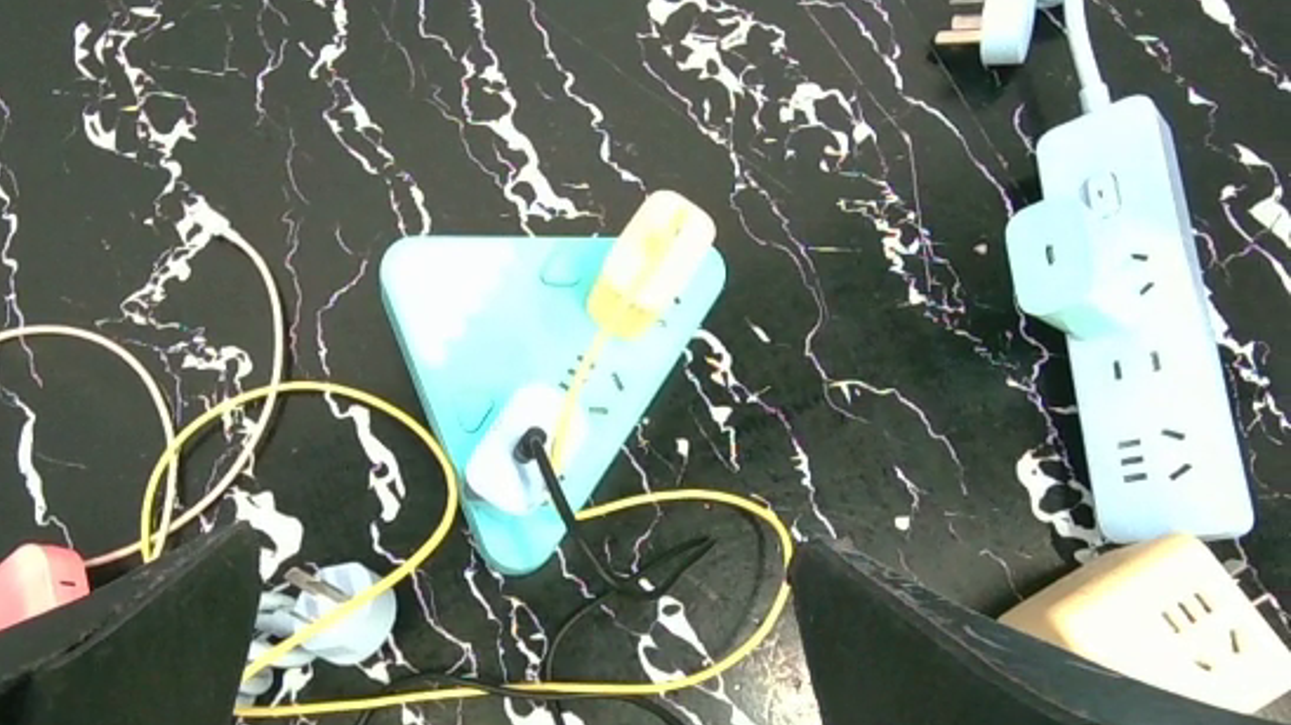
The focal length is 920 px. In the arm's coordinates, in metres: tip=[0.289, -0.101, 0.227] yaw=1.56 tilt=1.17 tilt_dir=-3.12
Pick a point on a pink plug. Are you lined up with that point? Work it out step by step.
Pink plug: at (12, 587)
Where the gripper would land if lowered vertically: (574, 654)
Gap right in the image ≈ -0.208 m
Gap up in the image ≈ 0.021 m
Image right, in the arm's axes = (cos(yaw), sin(yaw)) = (cos(1.56), sin(1.56)) = (0.011, 1.000)
Image up, in the arm's axes = (-sin(yaw), cos(yaw)) = (-1.000, 0.011)
Move = gap right × image right + gap up × image up = -0.208 × (0.011, 1.000) + 0.021 × (-1.000, 0.011) = (-0.023, -0.208) m
Target = tip + move = (0.289, -0.101) + (-0.023, -0.208) = (0.266, -0.309) m
Distance to move = √((-0.023)² + (-0.208)²) = 0.209 m
Lined up (within 0.02 m)? 0.209 ≥ 0.02, so no
